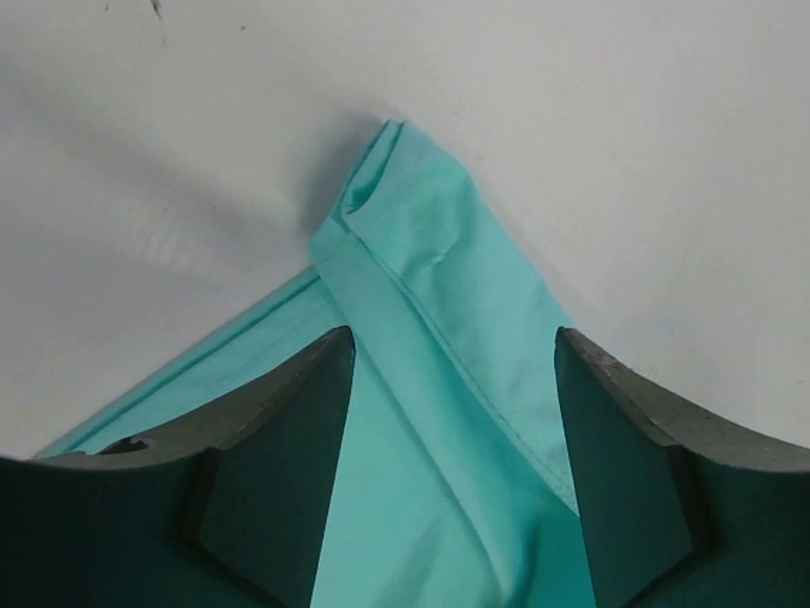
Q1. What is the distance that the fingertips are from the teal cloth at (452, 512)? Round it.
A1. The fingertips are 6in from the teal cloth at (452, 512).

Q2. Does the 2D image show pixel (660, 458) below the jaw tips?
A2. Yes.

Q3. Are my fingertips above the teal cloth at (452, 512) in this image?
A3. Yes.

